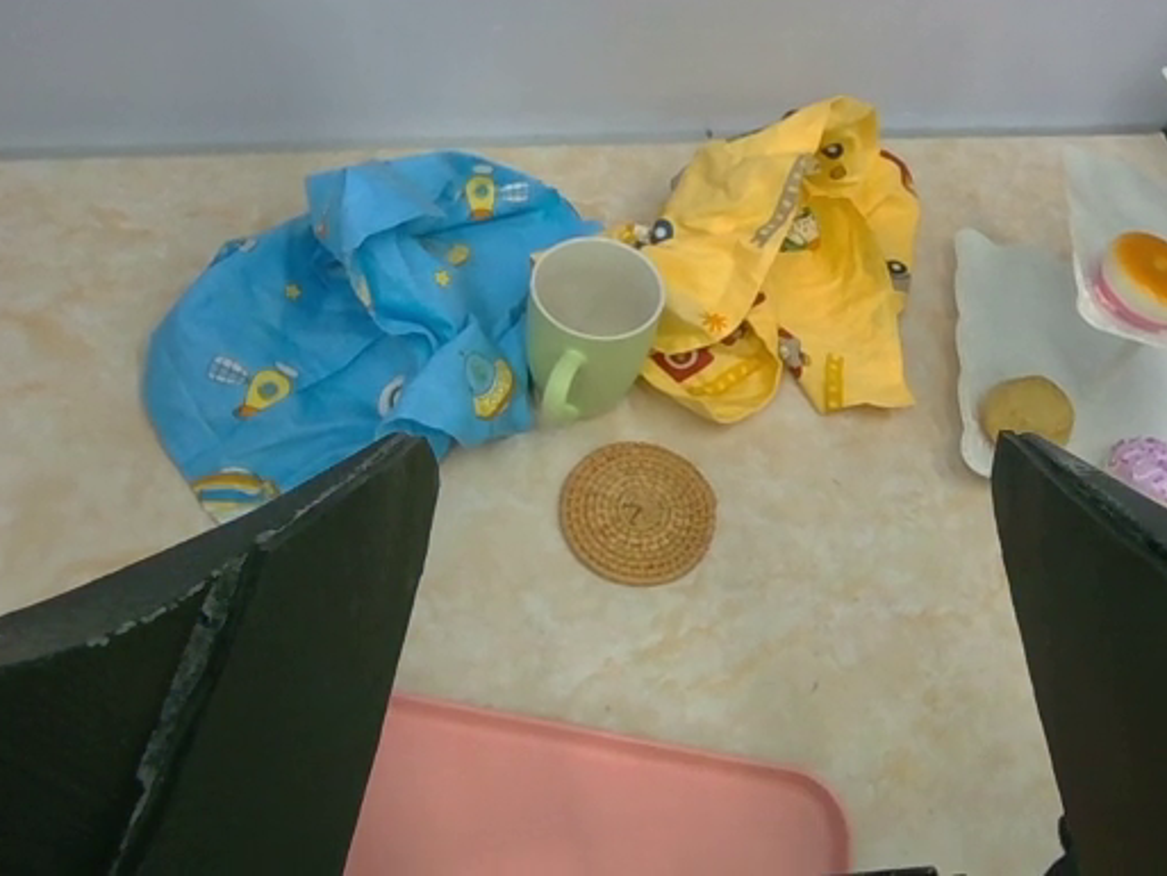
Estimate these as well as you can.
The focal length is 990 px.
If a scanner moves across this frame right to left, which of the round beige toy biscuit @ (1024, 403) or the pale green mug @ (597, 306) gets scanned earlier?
the round beige toy biscuit
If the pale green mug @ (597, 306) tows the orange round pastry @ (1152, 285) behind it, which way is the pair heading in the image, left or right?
left
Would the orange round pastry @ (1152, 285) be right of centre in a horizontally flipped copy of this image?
no
